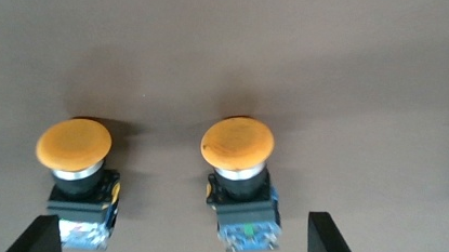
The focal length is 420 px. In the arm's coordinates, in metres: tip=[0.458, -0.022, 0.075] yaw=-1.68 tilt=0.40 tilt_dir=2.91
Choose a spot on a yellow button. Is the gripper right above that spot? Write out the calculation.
Yellow button: at (74, 145)
Going straight down, the gripper lands at: (201, 104)
Offset right in the picture ≈ -0.068 m
Offset up in the picture ≈ -0.012 m
Picture right, in the arm's axes = (cos(yaw), sin(yaw)) = (cos(-1.68), sin(-1.68)) = (-0.109, -0.994)
Picture up, in the arm's axes = (-sin(yaw), cos(yaw)) = (0.994, -0.109)
Move = offset right × picture right + offset up × picture up = -0.068 × (-0.109, -0.994) + (-0.012) × (0.994, -0.109) = (-0.005, 0.069) m
Goal = tip + move = (0.458, -0.022) + (-0.005, 0.069) = (0.453, 0.047) m
Length of the move = √((-0.005)² + 0.069²) = 0.069 m
Lined up (within 0.02 m)? 0.069 ≥ 0.02, so no
